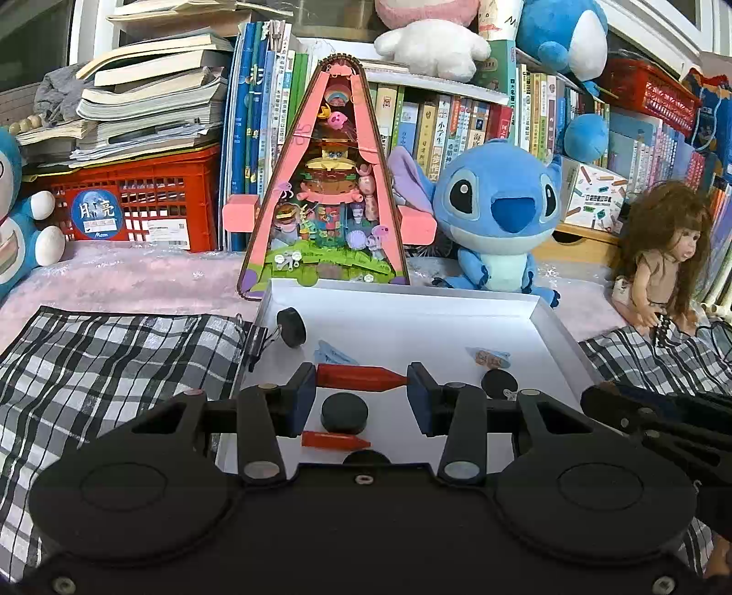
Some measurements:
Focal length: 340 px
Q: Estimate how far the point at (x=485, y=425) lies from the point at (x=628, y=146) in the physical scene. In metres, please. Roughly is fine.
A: roughly 0.58 m
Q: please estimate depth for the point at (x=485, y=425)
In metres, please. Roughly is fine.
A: roughly 0.07 m
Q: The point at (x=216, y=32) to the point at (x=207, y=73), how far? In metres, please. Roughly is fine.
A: roughly 0.07 m
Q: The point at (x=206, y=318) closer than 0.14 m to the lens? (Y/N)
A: N
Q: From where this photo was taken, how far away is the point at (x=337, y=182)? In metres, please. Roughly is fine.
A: roughly 0.31 m
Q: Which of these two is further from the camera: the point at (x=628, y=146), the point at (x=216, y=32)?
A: the point at (x=628, y=146)
